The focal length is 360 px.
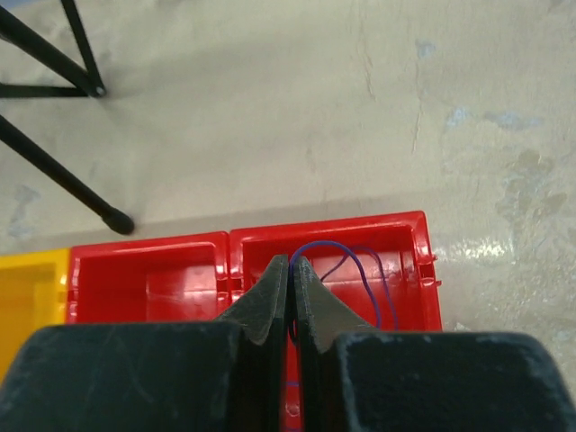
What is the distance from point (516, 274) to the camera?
25.5 cm

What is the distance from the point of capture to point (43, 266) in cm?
26.0

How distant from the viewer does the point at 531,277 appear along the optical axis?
0.829ft

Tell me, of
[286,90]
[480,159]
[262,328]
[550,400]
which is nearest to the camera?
[550,400]

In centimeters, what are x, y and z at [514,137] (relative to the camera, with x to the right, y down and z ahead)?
(17.1, -6.6, 27.3)

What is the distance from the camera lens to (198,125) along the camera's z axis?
1.108 feet

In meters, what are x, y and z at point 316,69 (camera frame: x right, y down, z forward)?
(0.019, -0.139, 0.322)

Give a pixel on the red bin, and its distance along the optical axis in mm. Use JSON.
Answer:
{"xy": [148, 247], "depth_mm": 236}

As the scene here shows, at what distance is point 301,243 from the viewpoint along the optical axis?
0.224 metres

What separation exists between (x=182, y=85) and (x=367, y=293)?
0.266m

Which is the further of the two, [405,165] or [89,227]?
[89,227]

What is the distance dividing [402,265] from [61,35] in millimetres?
447

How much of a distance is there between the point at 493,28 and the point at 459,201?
153 mm

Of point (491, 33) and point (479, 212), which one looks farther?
point (491, 33)

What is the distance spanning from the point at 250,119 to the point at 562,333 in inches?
11.65

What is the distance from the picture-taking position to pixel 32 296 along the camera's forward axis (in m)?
0.333

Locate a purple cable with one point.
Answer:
[386,288]

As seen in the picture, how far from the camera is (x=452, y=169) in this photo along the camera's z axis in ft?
0.917

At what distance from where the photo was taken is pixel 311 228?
21.4cm
